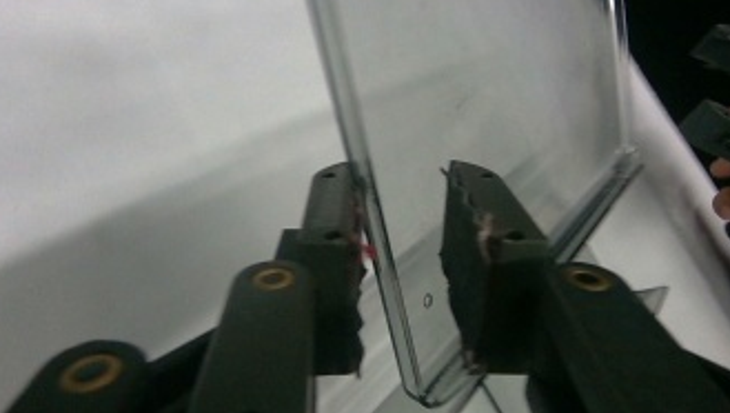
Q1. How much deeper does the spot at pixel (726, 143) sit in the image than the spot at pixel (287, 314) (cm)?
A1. 19.5

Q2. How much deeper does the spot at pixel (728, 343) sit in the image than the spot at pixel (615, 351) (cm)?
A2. 26.6

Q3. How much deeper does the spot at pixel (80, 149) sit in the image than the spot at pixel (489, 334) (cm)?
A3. 4.4

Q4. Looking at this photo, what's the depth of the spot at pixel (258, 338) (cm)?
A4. 6.1

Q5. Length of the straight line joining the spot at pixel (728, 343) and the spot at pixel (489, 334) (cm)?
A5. 33.8

